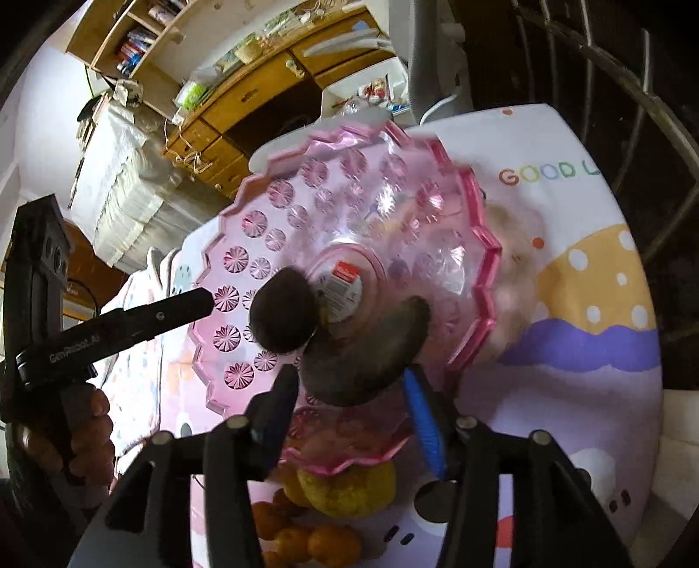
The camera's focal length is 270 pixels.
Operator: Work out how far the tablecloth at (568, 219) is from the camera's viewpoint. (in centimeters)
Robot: 14.9 cm
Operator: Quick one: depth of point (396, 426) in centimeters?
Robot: 12.3 cm
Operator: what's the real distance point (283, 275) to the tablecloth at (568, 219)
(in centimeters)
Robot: 23.3 cm
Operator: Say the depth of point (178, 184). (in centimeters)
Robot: 113.8 cm
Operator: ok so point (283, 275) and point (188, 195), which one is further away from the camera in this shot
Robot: point (188, 195)
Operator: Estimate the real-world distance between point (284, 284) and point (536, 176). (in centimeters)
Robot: 23.1 cm
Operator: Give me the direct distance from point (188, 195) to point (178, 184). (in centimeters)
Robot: 9.2 cm
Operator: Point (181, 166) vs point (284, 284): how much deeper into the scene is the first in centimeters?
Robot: 83.6 cm
